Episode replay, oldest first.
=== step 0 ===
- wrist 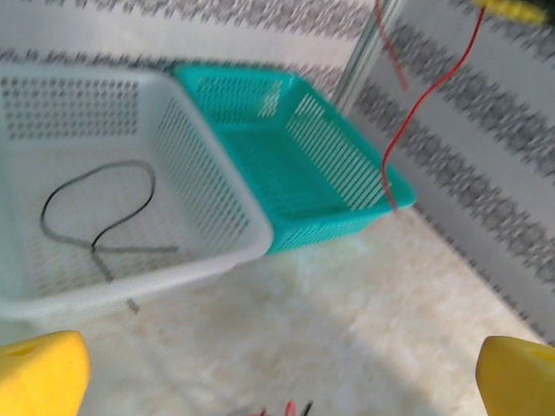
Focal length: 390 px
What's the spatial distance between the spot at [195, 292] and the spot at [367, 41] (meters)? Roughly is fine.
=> 0.63
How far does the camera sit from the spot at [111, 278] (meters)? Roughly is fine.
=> 0.42
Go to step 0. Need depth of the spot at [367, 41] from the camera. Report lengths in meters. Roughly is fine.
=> 0.80
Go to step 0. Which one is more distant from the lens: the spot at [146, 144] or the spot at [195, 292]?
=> spot at [146, 144]
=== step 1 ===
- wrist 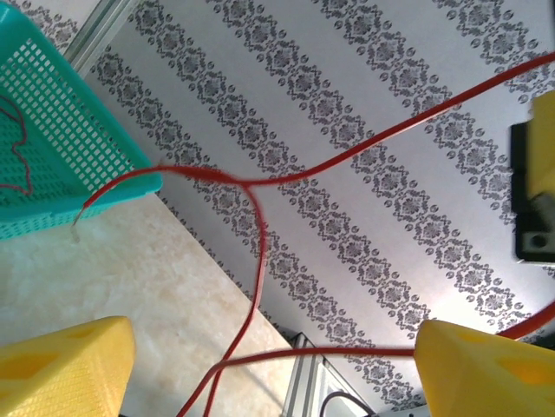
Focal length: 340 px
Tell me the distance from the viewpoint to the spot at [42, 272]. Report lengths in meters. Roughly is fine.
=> 0.37
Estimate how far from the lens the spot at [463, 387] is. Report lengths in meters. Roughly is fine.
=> 0.07
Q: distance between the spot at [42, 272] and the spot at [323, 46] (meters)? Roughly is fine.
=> 0.55
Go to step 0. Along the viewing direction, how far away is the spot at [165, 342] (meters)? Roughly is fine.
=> 0.40
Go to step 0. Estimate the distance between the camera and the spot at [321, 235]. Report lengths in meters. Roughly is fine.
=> 0.53
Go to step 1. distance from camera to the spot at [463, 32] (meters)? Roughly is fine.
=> 0.55
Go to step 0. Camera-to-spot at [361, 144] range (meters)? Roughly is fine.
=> 0.63
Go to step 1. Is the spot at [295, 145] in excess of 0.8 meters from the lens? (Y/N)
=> N.
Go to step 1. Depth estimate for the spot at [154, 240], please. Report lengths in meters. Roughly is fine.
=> 0.56
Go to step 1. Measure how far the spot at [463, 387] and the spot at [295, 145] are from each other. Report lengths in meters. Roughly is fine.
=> 0.60
